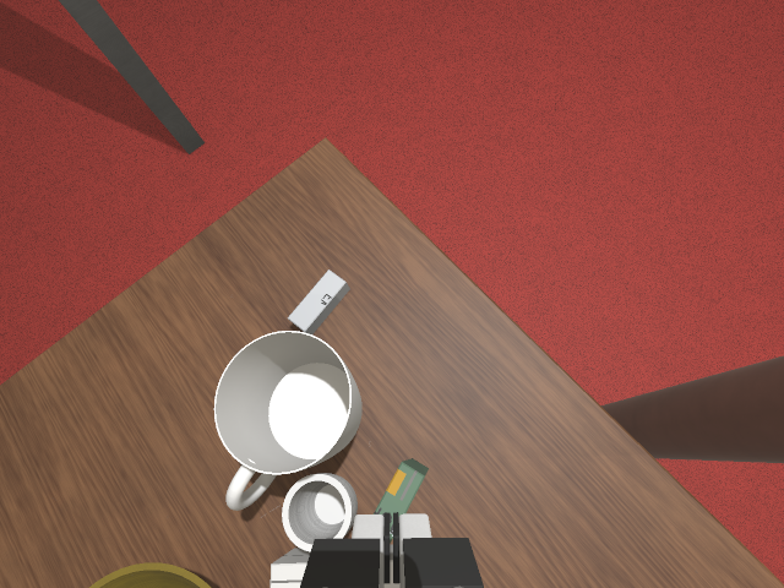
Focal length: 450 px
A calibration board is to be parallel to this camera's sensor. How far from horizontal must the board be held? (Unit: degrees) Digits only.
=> 20
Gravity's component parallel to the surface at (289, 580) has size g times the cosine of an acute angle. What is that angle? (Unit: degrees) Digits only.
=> 90
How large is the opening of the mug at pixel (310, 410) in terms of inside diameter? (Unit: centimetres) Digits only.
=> 8.8
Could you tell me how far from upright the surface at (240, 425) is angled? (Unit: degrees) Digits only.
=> 4
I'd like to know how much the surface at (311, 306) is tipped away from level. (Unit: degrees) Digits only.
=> 0
